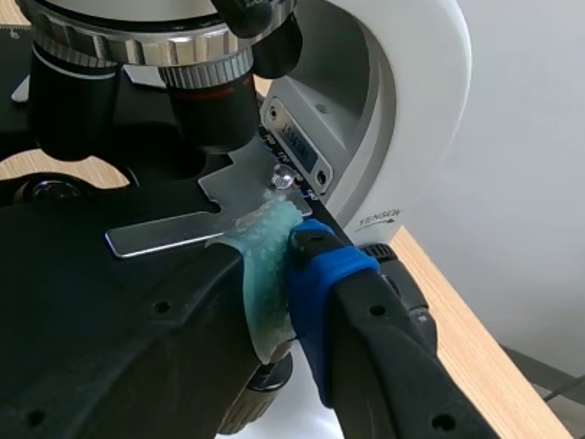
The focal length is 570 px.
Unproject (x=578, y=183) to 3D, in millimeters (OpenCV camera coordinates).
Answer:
(555, -71, 1049)

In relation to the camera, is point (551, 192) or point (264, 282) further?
point (551, 192)

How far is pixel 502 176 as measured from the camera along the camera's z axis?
1086 mm

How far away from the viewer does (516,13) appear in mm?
874

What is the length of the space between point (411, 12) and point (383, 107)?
43 millimetres

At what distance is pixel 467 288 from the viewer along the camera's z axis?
4.310 feet

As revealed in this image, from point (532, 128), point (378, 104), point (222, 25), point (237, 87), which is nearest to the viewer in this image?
point (222, 25)

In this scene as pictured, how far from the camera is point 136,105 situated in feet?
0.648

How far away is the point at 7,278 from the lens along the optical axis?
0.138 meters

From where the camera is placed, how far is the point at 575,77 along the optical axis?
0.917 m

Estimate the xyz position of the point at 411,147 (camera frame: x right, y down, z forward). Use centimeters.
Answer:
(4.4, -2.6, 20.5)

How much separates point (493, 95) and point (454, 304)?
2.027 ft

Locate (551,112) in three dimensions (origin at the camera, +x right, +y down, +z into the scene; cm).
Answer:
(46.1, -19.1, 97.0)

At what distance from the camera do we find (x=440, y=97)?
0.607 ft

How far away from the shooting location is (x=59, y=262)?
0.476ft

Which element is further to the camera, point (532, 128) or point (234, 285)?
point (532, 128)

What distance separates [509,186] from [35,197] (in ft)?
3.467

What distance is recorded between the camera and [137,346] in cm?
8.2

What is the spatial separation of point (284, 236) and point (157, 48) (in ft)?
0.162

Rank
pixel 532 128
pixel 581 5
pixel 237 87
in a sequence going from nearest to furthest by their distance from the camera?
pixel 237 87 < pixel 581 5 < pixel 532 128

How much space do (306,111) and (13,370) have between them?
0.479ft

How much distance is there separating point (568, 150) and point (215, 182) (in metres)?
0.991

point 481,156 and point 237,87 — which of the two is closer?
point 237,87
